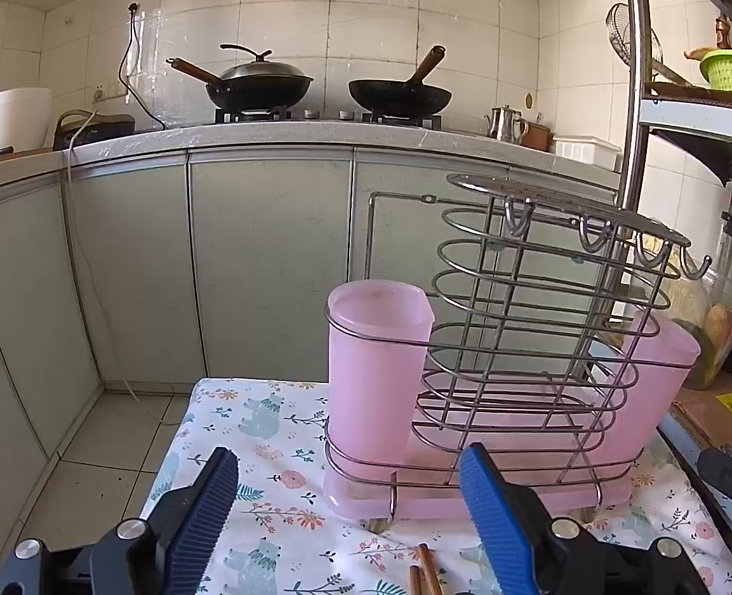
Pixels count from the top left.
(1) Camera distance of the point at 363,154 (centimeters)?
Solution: 87.2
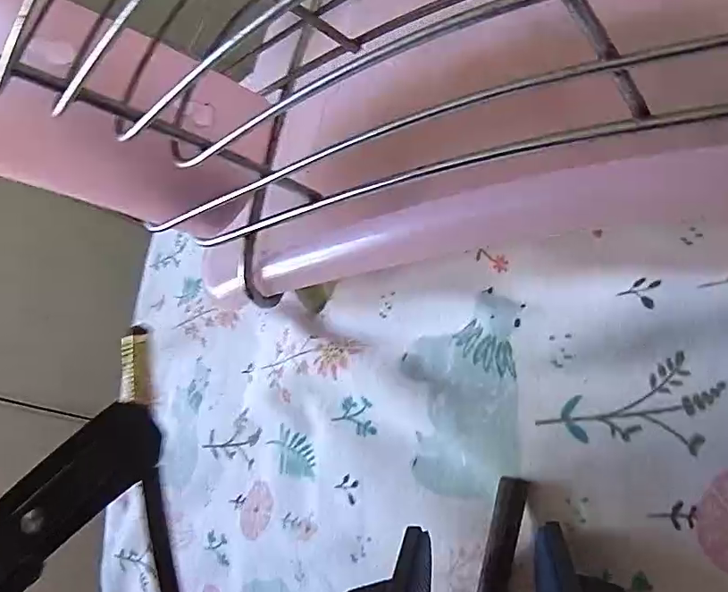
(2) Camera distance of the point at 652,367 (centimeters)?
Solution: 11.1
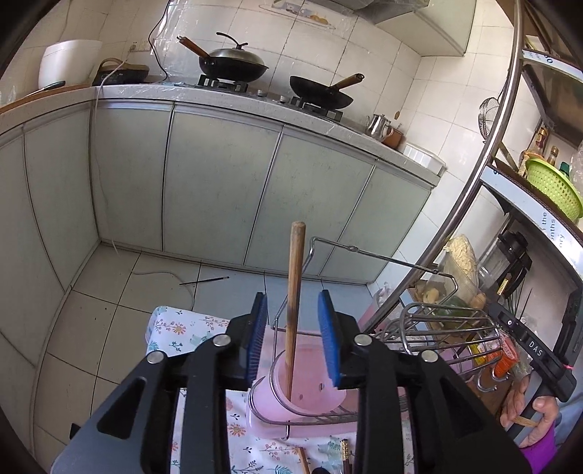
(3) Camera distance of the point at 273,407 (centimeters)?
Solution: 15.5
